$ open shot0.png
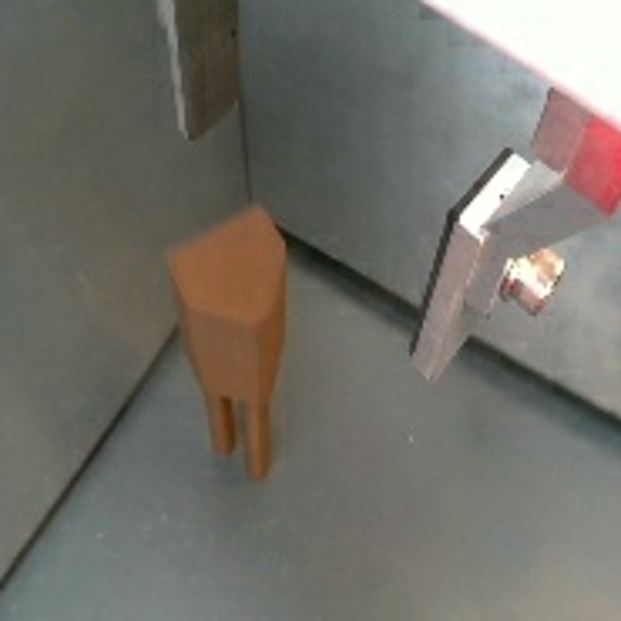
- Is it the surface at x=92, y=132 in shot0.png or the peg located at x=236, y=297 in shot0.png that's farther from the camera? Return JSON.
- {"result": "surface at x=92, y=132 in shot0.png"}
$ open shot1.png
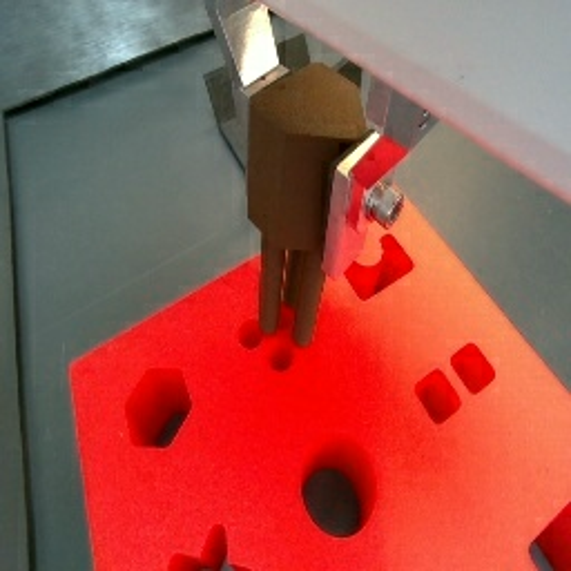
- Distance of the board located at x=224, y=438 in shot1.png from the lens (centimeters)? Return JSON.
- {"result_cm": 17.5}
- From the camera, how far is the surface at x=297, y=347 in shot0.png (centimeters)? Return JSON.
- {"result_cm": 29.3}
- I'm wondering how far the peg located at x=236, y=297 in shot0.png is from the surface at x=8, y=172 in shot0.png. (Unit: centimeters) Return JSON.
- {"result_cm": 13.2}
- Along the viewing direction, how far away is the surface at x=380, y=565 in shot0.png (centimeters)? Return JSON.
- {"result_cm": 23.8}
